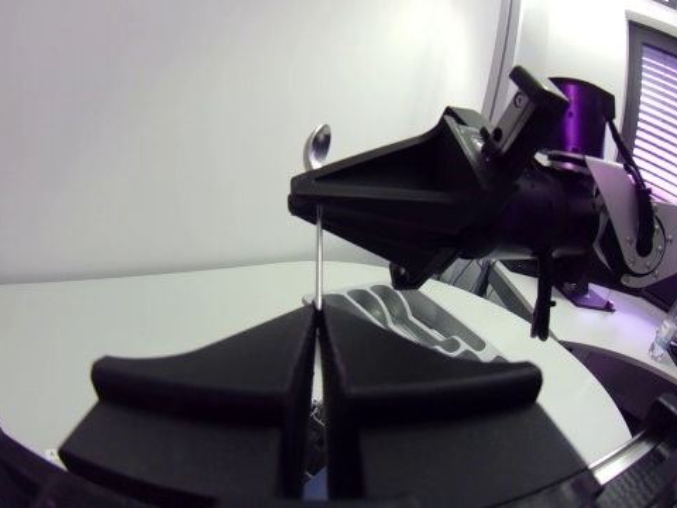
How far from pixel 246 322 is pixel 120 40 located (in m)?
0.57

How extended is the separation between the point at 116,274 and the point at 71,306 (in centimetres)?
18.4

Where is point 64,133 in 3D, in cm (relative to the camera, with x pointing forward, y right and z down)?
(40.2, -51.4, -21.7)

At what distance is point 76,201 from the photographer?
47.2cm

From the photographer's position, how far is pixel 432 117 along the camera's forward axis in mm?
739

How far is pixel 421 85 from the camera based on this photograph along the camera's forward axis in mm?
705

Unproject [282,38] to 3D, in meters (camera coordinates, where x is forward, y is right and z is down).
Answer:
(0.576, -0.116, -0.468)

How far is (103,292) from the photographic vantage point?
473mm

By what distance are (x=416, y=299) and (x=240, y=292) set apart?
322 millimetres

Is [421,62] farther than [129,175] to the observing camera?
Yes

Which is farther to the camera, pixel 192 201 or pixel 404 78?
pixel 404 78

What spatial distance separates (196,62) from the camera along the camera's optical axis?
0.51 meters

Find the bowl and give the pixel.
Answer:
(319, 138)

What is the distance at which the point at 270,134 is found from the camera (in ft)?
2.13

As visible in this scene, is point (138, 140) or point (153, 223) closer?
point (138, 140)

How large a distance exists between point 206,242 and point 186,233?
0.05 meters

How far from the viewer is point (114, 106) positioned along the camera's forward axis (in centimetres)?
45.1

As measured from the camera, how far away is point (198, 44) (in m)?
0.49
